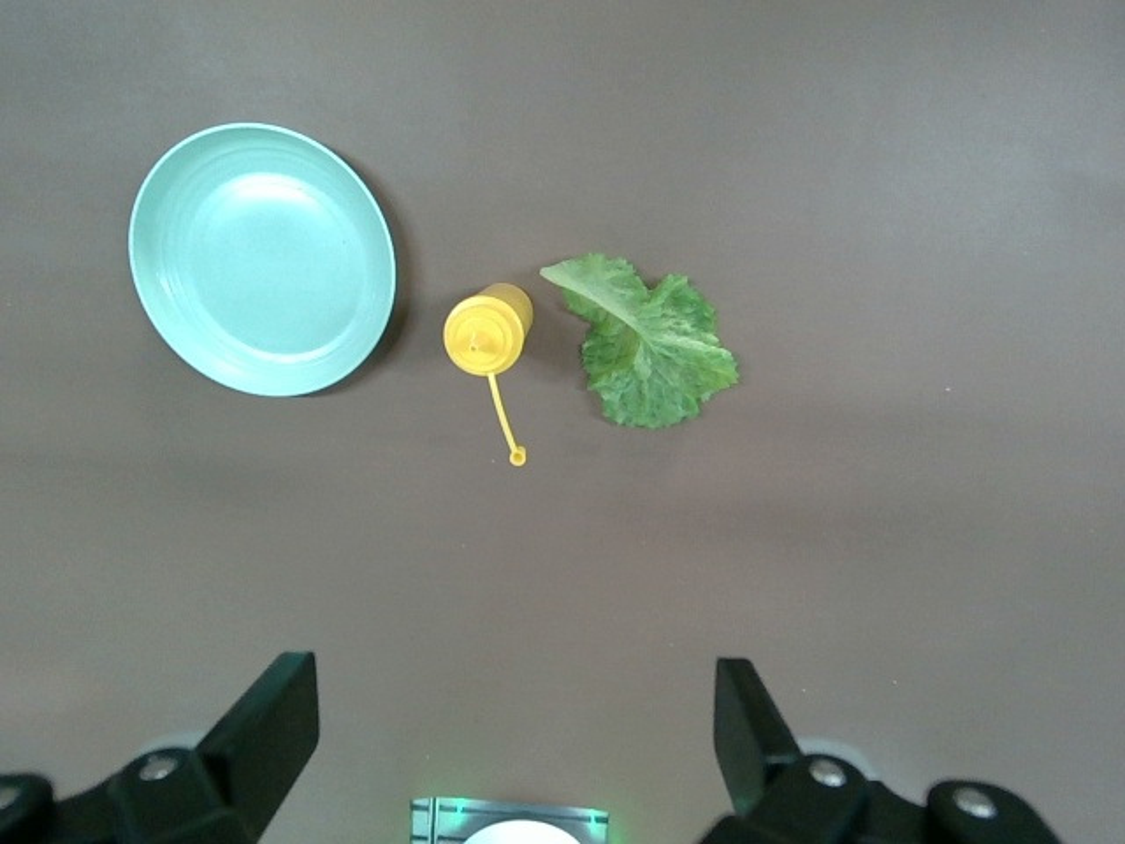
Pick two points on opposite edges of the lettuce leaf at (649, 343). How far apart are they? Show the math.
Actual span: about 13.8 cm
Edge pixels: (614, 259), (681, 419)
Apparent span = sqrt((681 - 614)^2 + (419 - 259)^2) = 173 px
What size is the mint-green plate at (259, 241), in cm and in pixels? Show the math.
Actual span: about 19.9 cm
Edge pixels: (161, 158), (362, 360)
Apparent span = sqrt((362 - 161)^2 + (360 - 158)^2) = 285 px
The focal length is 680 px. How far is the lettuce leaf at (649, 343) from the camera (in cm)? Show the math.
Distance = focal length * actual span / apparent span = 680 * 13.8 / 173 = 54.2 cm
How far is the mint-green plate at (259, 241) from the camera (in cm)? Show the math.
Distance = focal length * actual span / apparent span = 680 * 19.9 / 285 = 47.5 cm
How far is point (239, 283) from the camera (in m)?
0.529
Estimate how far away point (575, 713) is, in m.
0.642
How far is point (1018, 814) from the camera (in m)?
0.093
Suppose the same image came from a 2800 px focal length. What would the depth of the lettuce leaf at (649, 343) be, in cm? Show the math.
Distance = focal length * actual span / apparent span = 2800 * 13.8 / 173 = 223.4 cm
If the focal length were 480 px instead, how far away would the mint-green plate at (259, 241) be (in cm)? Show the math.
Distance = focal length * actual span / apparent span = 480 * 19.9 / 285 = 33.5 cm
